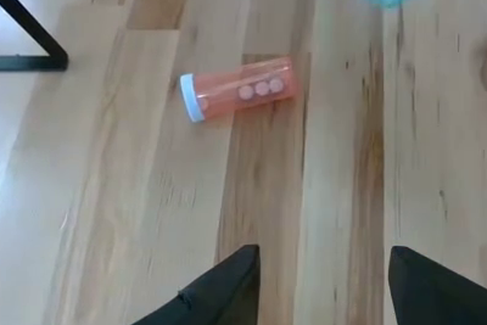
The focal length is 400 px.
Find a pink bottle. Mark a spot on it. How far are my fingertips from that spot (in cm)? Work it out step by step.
Where the fingertips would meet: at (332, 265), depth ~ 11.0 cm
Pink bottle: at (218, 94), depth ~ 22.6 cm
Ahead = object depth - fingertip depth = 22.6 - 11.0 = 11.6 cm
Right of the fingertips ~ -5.5 cm
Down from the fingertips ~ -7.8 cm
Distance = sqrt(ahead**2 + right**2 + down**2) = sqrt(11.6**2 + (-5.5)**2 + (-7.8)**2) = 15.0 cm
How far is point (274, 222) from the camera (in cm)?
21.2
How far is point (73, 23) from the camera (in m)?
0.266
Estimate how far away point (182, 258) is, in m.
0.209
